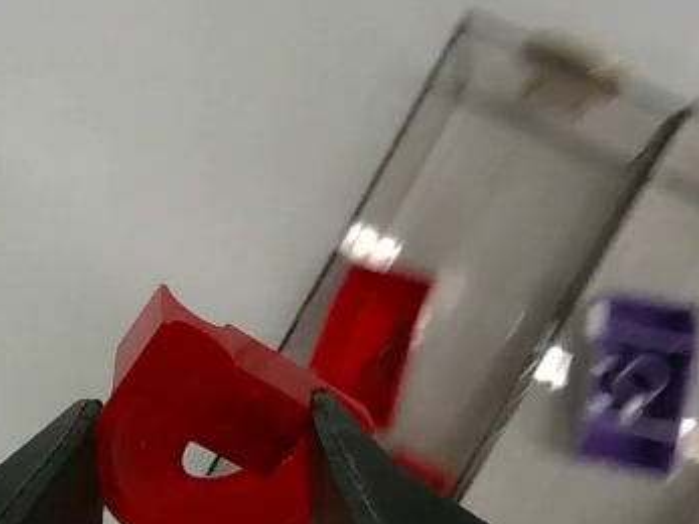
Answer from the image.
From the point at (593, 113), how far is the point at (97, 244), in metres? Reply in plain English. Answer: The distance of the point at (593, 113) from the point at (97, 244) is about 0.217 metres.
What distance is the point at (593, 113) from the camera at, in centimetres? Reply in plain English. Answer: The distance between the lens and the point at (593, 113) is 31.5 centimetres.
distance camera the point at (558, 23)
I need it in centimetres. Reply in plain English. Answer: The point at (558, 23) has a depth from the camera of 34.9 centimetres.
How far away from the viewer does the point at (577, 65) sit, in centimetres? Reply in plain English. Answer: The distance from the camera to the point at (577, 65) is 29.3 centimetres.
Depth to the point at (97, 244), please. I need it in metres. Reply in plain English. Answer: In this image, the depth of the point at (97, 244) is roughly 0.361 metres.
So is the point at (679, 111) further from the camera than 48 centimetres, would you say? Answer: nope
